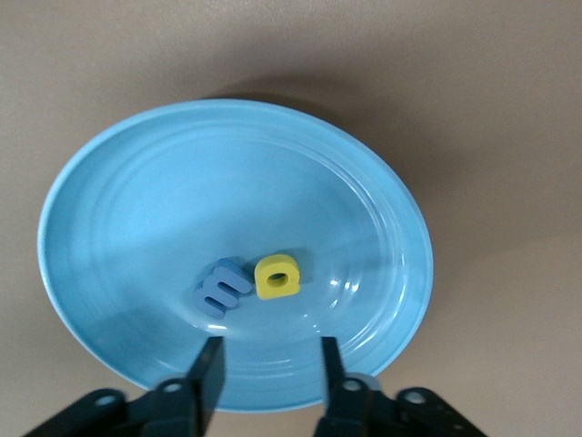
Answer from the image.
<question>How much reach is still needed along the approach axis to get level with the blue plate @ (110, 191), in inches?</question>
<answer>0.4 inches forward.</answer>
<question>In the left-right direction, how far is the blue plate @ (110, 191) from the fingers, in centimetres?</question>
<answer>7.8 centimetres to the left, more or less.</answer>
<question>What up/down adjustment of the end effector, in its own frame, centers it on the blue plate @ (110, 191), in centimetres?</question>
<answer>Move the gripper 7.6 centimetres up.</answer>
